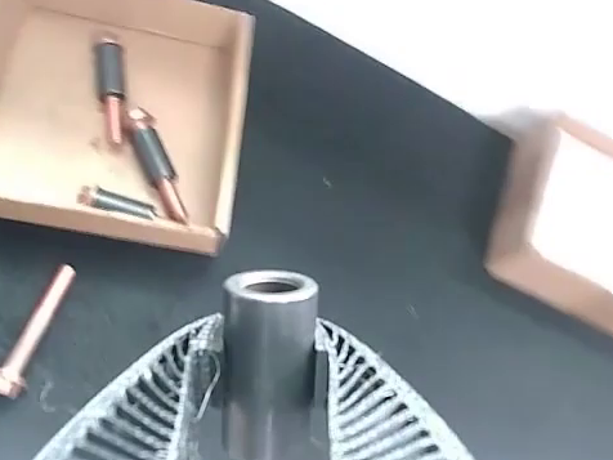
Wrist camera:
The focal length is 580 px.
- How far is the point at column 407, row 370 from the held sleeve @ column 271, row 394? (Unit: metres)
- approx. 0.26m
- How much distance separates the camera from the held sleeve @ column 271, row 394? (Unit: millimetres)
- approx. 124mm
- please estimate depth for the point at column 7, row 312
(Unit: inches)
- approx. 13in
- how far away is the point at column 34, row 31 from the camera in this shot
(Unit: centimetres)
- approx. 38cm
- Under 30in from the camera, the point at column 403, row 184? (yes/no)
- yes
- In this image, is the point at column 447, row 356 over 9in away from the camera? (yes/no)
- yes
